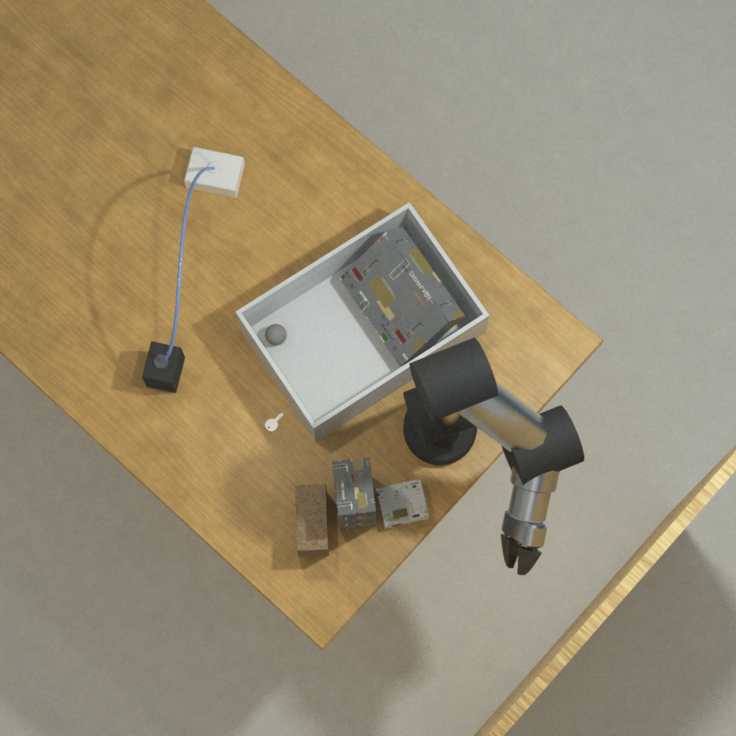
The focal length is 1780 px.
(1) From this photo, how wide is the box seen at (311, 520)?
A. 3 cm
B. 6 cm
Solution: B
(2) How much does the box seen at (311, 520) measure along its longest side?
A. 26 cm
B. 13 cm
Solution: B
